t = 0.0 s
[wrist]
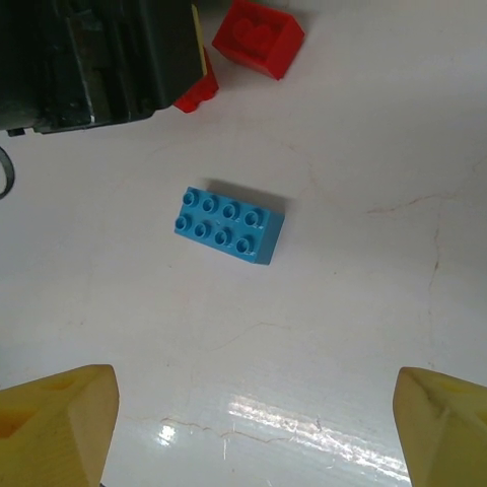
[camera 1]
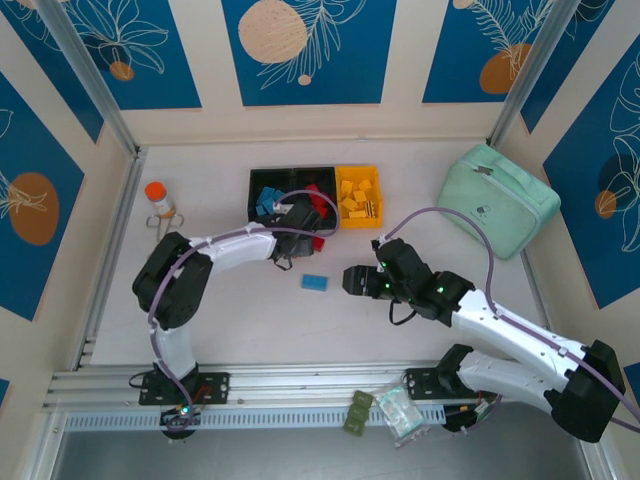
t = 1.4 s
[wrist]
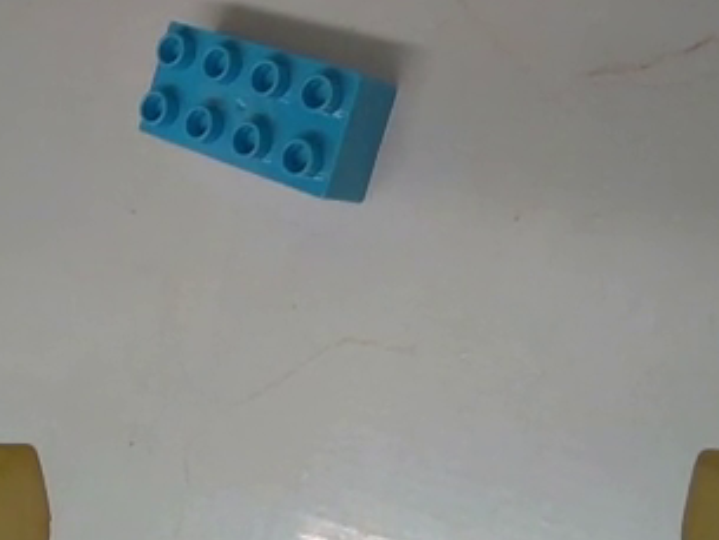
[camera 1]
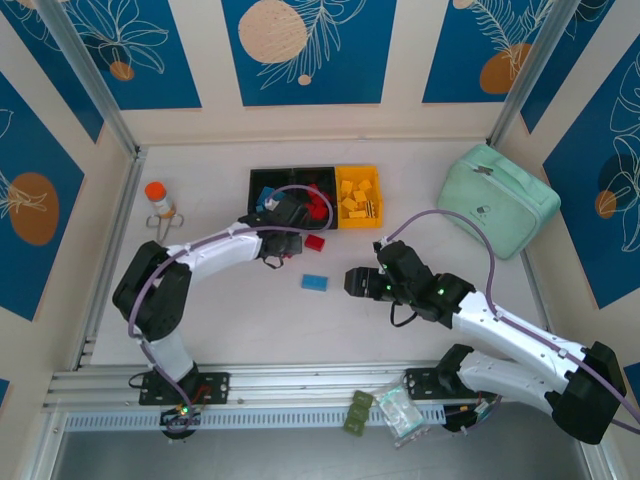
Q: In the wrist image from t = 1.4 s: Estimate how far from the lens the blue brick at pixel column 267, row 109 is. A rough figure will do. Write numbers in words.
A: twenty-three centimetres
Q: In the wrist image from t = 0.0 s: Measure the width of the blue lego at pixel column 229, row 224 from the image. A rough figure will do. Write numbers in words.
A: three centimetres
